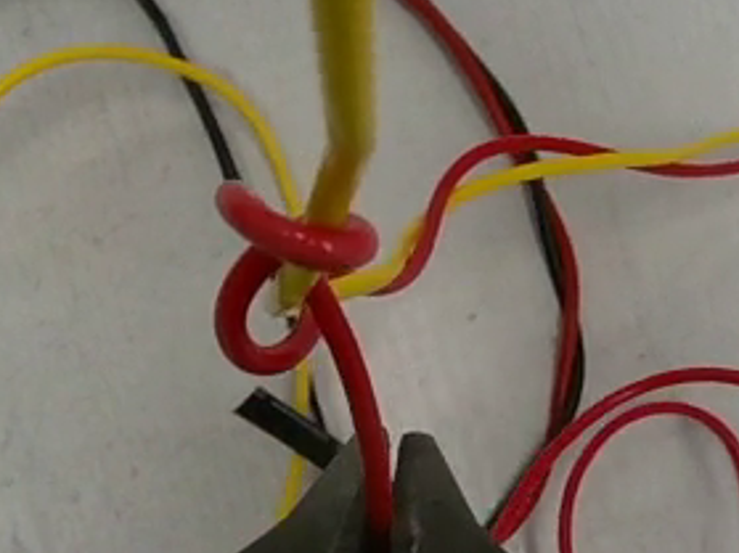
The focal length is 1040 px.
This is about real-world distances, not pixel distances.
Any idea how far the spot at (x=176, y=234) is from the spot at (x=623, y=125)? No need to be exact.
11 centimeters
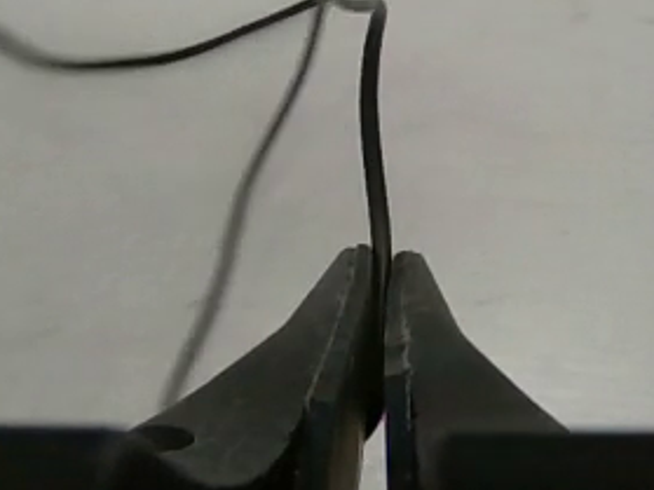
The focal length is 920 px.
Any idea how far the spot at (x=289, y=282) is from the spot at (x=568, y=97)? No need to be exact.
13 centimeters
